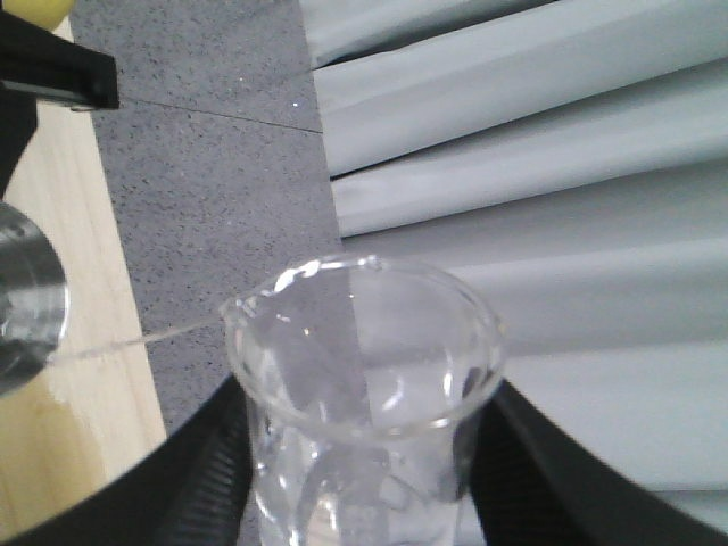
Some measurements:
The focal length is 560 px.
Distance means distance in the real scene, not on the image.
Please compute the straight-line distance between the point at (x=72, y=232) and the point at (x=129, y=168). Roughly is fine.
approximately 8 cm
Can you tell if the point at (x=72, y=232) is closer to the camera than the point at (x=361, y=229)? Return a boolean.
true
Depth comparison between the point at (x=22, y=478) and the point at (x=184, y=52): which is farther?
the point at (x=184, y=52)
